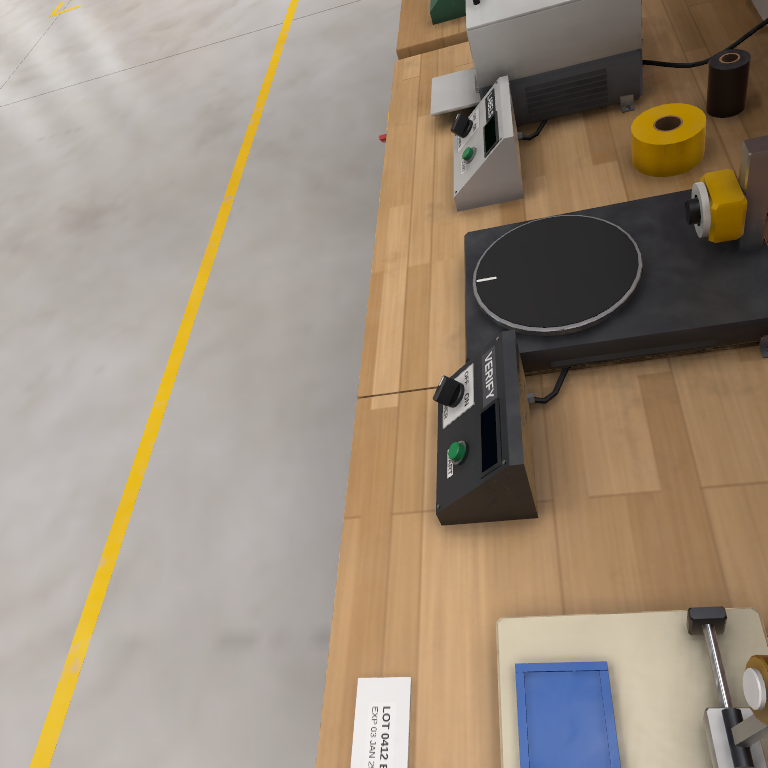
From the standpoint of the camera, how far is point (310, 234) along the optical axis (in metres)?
2.854

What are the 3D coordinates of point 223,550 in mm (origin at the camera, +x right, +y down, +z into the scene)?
(-467, 485, 2005)

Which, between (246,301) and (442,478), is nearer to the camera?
(442,478)

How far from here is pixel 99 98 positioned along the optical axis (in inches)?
176.68

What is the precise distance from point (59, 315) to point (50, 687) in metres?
1.689

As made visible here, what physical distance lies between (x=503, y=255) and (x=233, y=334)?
1.764 m

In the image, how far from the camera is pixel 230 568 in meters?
1.960

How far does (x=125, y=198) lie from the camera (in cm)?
352.7

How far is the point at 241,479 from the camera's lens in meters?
2.150

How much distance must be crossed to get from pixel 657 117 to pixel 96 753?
1897mm

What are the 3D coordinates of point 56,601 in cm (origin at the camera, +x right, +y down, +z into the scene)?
(-98.4, 65.3, 206.8)

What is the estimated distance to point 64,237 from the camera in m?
3.461

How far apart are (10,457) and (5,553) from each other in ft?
1.404

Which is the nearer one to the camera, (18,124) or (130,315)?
(130,315)

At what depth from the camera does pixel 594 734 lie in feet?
1.943

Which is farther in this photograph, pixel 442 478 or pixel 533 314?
pixel 533 314

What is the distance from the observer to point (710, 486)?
765 millimetres

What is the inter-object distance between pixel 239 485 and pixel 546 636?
62.93 inches

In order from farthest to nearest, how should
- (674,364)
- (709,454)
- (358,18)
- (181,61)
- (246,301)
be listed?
(181,61) > (358,18) > (246,301) > (674,364) > (709,454)

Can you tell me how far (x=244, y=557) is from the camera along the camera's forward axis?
196.9cm

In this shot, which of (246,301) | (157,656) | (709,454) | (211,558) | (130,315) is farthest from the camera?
(130,315)

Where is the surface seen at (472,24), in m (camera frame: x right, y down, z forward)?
(0.149, -0.605, 1.159)

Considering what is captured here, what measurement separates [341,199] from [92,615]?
1864 mm
